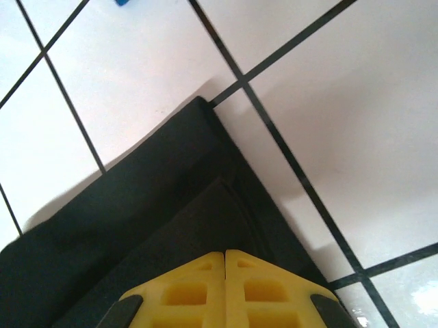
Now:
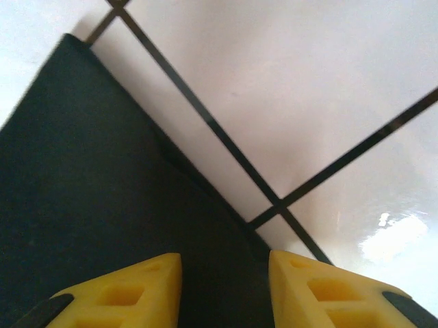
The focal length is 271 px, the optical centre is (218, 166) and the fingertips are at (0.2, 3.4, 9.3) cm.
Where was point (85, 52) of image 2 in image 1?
[208, 111]
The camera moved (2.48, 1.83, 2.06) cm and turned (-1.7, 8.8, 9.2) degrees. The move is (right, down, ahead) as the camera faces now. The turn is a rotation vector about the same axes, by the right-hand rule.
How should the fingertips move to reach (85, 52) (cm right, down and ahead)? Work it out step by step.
Match in image 1: (208, 111)
Lens distortion: small
With the camera's turn undone = (208, 111) rotated by (1.7, -8.8, -9.2) degrees = (156, 107)
Shift in x = 156 - 85 = 71 px
Pixels from centre = 156 - 218 = -62 px
Depth = (focal length * move right - pixels from centre * move ahead) / shift = (271 * 2.48 - (-62) * 2.06) / 71 = (672.08 - (-127.72)) / 71 = 799.8 / 71 = 11.3 cm
Right of the camera = (x - centre x) * depth / focal length = (85 - 218) * 11.3 / 271 = -5.5 cm
Down from the camera = (y - centre y) * depth / focal length = (52 - 166) * 11.3 / 271 = -4.8 cm
From the fingertips = (right, down, depth) - fingertips = (-5.5, -4.8, 11.3) - (0.2, 3.4, 9.3) = (-5.7, -8.2, 2.0) cm
Between the fingers? no
